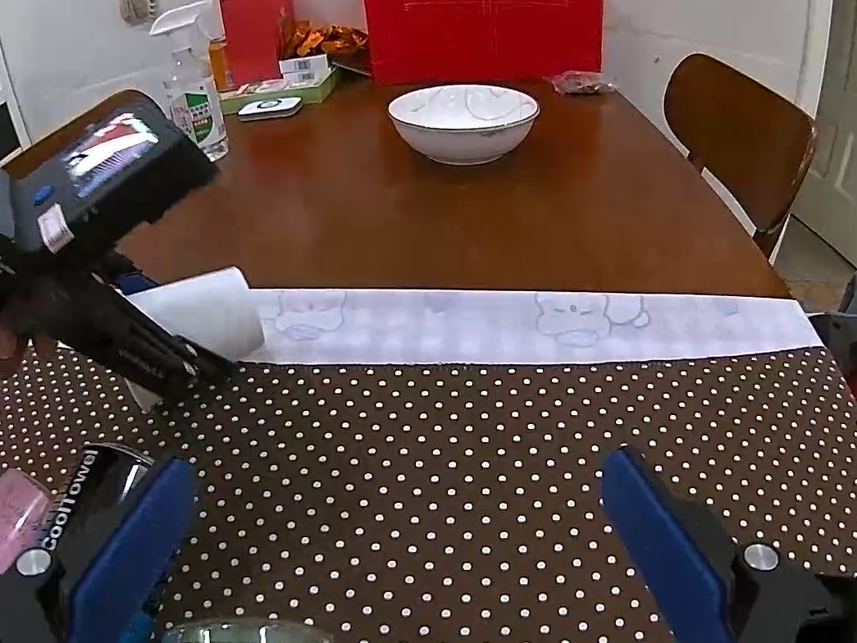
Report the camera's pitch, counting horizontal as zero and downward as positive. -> About 41°
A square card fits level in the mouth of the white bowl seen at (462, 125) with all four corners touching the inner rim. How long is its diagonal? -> About 6 in
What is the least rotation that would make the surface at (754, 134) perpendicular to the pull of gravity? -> About 72°
